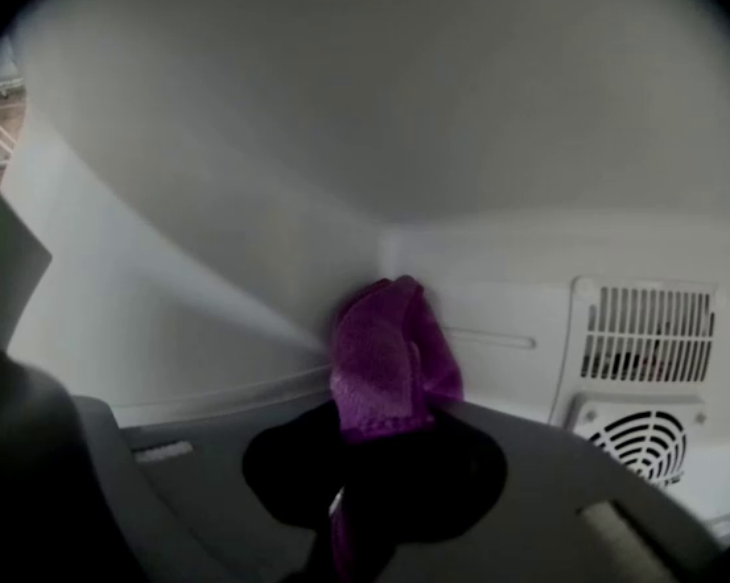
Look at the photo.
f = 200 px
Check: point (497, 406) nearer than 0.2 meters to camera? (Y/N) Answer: Y.
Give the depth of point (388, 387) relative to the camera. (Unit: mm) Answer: 77 millimeters.
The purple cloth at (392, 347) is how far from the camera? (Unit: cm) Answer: 9.0 centimeters.
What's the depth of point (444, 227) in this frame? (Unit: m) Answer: 0.110 meters.
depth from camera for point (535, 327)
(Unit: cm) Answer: 7.5 centimeters.
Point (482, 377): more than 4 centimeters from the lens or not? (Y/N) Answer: Y.
